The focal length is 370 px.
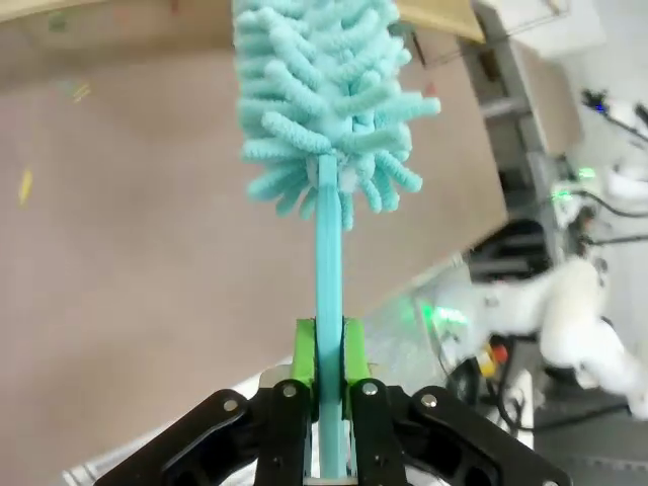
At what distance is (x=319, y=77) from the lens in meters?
0.121

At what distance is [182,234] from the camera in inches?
16.30

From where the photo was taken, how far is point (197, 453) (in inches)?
3.32

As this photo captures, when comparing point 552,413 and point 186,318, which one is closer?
point 186,318

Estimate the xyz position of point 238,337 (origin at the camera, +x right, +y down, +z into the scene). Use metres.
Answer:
(-0.109, 0.112, 0.448)

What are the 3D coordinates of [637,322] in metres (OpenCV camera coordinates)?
(2.753, 0.648, 2.344)

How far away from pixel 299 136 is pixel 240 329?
0.373 metres

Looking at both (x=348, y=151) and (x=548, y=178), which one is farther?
(x=548, y=178)

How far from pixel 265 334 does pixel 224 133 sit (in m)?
0.270

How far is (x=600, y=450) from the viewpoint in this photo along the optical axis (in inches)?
82.02

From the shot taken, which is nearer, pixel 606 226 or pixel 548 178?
pixel 548 178

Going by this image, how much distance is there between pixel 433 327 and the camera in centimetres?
87.5

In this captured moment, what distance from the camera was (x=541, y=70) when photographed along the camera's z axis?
1572mm

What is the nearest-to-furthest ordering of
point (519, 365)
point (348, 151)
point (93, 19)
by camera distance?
1. point (348, 151)
2. point (93, 19)
3. point (519, 365)

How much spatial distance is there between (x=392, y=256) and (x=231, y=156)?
1.045ft

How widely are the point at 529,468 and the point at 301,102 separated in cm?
13.0

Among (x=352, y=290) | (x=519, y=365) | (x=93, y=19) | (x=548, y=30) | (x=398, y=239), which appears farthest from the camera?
(x=548, y=30)

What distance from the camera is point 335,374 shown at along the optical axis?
0.440 feet

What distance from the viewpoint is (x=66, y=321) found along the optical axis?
0.324 meters

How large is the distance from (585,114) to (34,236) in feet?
9.973

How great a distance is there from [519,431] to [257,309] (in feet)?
3.288

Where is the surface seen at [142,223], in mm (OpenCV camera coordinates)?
(-208, -29, 384)

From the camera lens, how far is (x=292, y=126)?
11.9 cm
